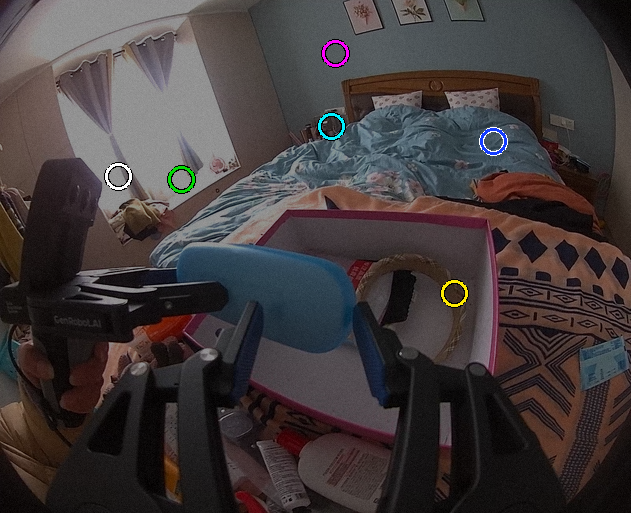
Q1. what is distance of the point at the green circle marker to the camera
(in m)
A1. I'd say 2.25 meters.

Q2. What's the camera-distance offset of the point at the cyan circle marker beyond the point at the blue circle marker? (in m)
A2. Roughly 1.37 meters.

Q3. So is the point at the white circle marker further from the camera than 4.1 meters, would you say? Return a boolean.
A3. False

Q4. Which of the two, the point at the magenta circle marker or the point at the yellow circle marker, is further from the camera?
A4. The point at the magenta circle marker lies farther out.

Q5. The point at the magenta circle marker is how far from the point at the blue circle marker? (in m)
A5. Roughly 1.70 meters.

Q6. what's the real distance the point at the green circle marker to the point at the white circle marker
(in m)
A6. About 0.71 meters, straight-line.

